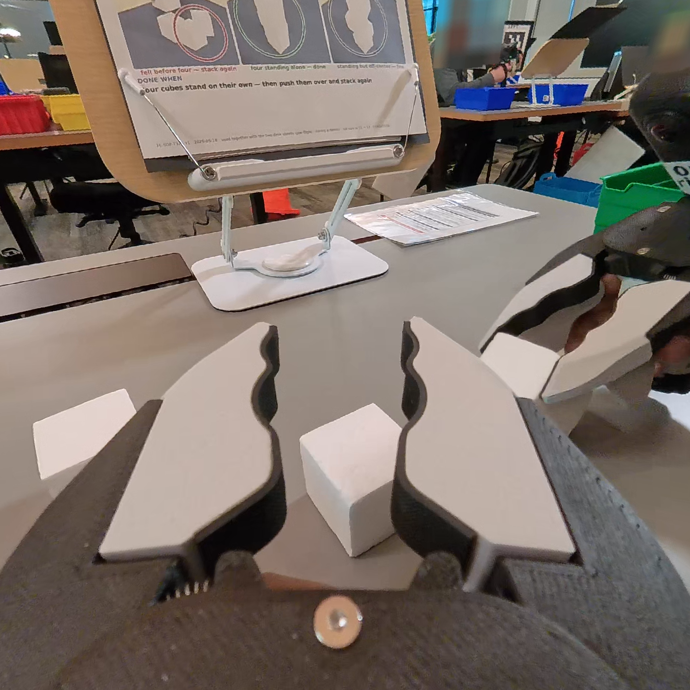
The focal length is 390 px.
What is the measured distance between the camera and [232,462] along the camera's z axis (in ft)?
0.25

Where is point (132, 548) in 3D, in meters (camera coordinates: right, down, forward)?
(-0.033, 0.032, 0.062)

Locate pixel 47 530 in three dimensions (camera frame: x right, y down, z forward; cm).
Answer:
(-4.9, 3.1, 6.4)

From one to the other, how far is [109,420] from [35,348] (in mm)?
227

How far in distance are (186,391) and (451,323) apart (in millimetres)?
336

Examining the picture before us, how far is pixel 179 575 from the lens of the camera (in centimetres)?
6.1

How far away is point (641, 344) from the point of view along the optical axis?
0.20 m

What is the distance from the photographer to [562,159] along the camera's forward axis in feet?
10.24

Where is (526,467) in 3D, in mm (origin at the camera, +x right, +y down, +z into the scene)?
(35, 23, 74)

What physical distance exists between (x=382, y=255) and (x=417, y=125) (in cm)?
17.0

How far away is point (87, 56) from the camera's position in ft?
1.01

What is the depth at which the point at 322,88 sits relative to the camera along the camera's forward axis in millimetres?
377

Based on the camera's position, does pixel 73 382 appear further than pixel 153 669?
Yes

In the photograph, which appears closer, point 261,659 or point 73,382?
point 261,659

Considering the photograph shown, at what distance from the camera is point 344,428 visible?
21.3 cm

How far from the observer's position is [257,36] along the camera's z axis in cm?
35.1

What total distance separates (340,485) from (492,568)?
5.01 inches

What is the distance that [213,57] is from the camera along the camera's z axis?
0.34 m

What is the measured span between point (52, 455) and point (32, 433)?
0.11 metres

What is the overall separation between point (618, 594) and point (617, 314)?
0.655 feet
